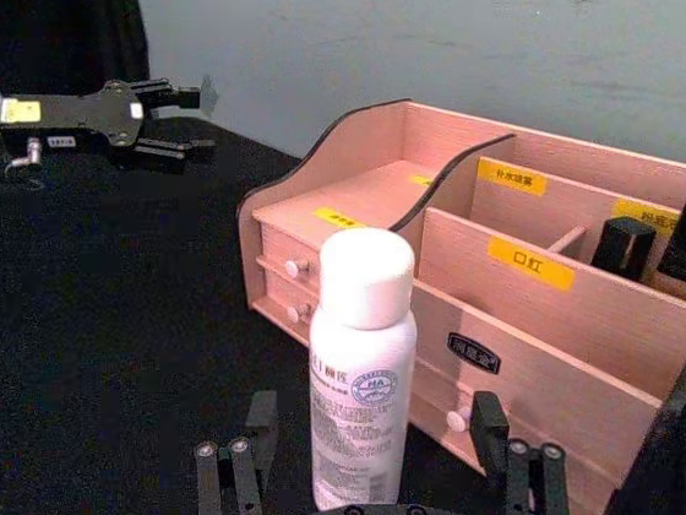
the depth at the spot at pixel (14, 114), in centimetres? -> 35.3 cm
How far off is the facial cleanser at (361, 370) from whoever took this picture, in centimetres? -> 18.2 cm
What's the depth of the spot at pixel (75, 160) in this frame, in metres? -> 0.688 m
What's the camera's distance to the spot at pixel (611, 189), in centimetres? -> 32.6 cm
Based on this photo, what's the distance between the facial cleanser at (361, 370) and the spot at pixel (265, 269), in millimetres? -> 205 mm
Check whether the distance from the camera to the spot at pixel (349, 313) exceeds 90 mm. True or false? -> True
